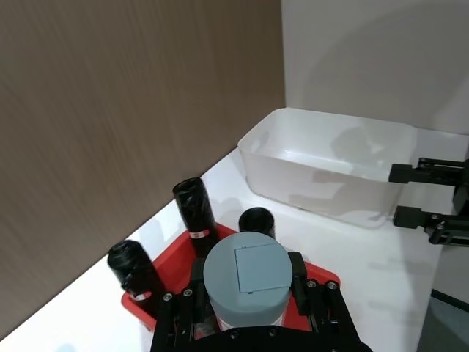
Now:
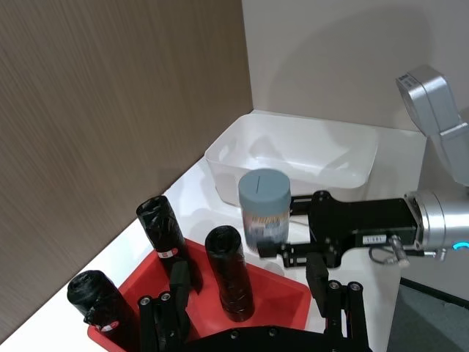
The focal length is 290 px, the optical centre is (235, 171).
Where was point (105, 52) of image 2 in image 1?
[150, 40]
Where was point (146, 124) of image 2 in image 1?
[184, 112]
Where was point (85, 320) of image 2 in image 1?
[122, 285]
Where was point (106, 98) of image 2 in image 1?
[149, 84]
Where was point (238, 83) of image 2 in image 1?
[273, 78]
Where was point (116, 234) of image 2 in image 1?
[148, 216]
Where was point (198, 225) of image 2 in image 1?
[228, 213]
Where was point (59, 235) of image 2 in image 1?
[98, 211]
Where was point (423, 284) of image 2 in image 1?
[457, 297]
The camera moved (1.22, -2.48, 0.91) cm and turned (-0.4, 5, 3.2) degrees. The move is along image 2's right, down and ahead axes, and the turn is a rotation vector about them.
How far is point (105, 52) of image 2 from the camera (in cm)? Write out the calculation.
Same point in image 1: (150, 40)
Lens distortion: small
With the camera's turn undone = (150, 40) rotated by (0.4, -5, -3.2) degrees = (114, 39)
Disparity in y = 39 - 52 = -13 px
Pixels from centre = 39 - 171 = -132 px
Depth = (focal length * move down - pixels from centre * move ahead) / disparity = (290 * (-2.48) - (-132) * 0.91) / (-13) = (-719.2 - (-120.12)) / (-13) = -599.08 / (-13) = 46.1 cm
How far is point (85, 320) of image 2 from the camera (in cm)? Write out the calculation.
Same point in image 1: (122, 285)
Lens distortion: small
With the camera's turn undone = (122, 285) rotated by (0.4, -5, -3.2) degrees = (99, 294)
Disparity in y = 294 - 320 = -26 px
Pixels from centre = 294 - 171 = 123 px
Depth = (focal length * move down - pixels from centre * move ahead) / disparity = (290 * (-2.48) - 123 * 0.91) / (-26) = (-719.2 - 111.93) / (-26) = -831.13 / (-26) = 32.0 cm
